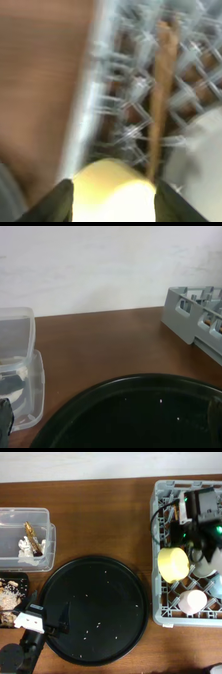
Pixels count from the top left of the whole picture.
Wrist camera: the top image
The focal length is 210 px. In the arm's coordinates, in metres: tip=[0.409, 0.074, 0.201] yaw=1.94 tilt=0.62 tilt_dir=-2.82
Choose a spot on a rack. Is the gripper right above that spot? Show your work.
Rack: pixel (216, 51)
Where the gripper would land: (108, 172)
Error right in the picture ≈ 0.169 m
Error up in the picture ≈ 0.175 m
Picture right, in the arm's axes = (cos(yaw), sin(yaw)) = (cos(1.94), sin(1.94)) = (-0.361, 0.933)
Picture up, in the arm's axes = (-sin(yaw), cos(yaw)) = (-0.933, -0.361)
Move = error right × picture right + error up × picture up = 0.169 × (-0.361, 0.933) + 0.175 × (-0.933, -0.361) = (-0.224, 0.095) m
Target = tip + move = (0.409, 0.074) + (-0.224, 0.095) = (0.185, 0.169) m
Distance to move = √((-0.224)² + 0.095²) = 0.243 m
Lined up (within 0.02 m)? 0.243 ≥ 0.02, so no
